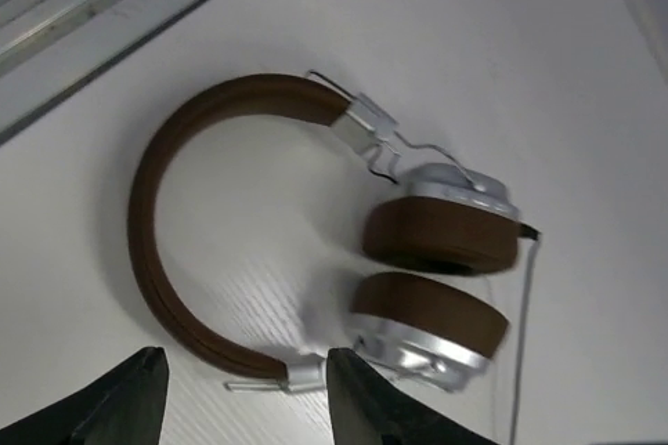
Query: To get to the brown headband @ (293, 97) in this view, which way must the headphones @ (419, 328) slide, left or right?
Result: left
Query: Advancing 300 millimeters: do the gripper fingertips stop short of the brown headband @ (293, 97)? Return a boolean.
Result: false
Query: To get to the headphones @ (419, 328), what vertical direction in the photo does the brown headband @ (293, 97) need to move in?
Result: down
